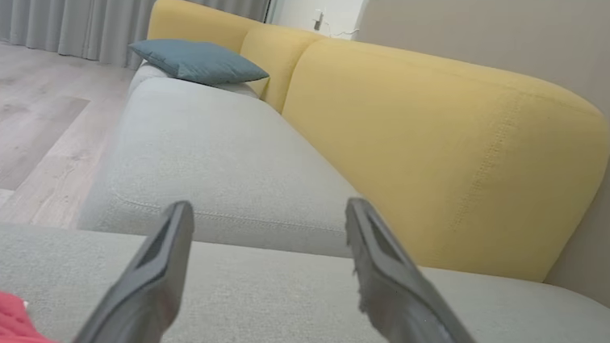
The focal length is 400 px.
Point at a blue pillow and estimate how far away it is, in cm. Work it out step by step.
Pixel: (199, 62)
Endpoints: (141, 56), (261, 68)
Apparent size = √((261 − 141)² + (68 − 56)²) = 121 px
True size ≈ 54.1 cm
Distance = focal length × true size / apparent size = 400 × 54.1 / 121 = 178.8 cm
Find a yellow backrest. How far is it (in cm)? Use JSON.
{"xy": [465, 143], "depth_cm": 69.4}
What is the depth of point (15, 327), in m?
0.23
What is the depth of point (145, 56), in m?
1.76
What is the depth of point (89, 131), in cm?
176.7
